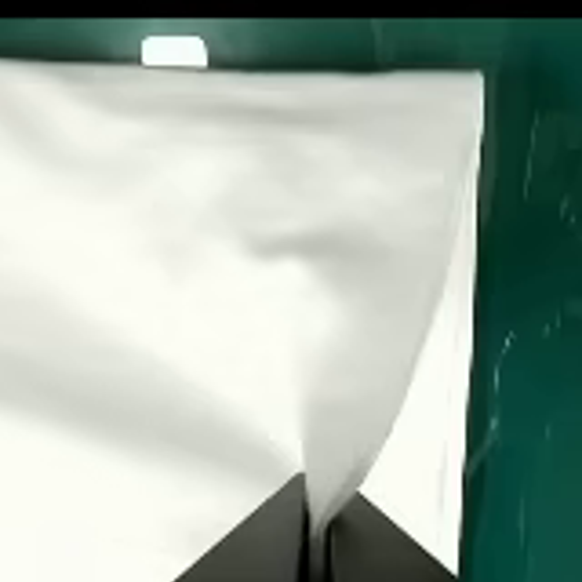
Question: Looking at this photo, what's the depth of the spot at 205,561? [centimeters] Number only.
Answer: 12.1

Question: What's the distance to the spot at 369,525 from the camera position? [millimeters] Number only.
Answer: 134

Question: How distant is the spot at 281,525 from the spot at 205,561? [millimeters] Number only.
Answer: 18

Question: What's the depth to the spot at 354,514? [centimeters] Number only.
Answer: 13.9

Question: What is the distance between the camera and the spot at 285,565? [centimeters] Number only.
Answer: 12.1

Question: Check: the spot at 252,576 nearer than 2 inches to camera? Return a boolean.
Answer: False

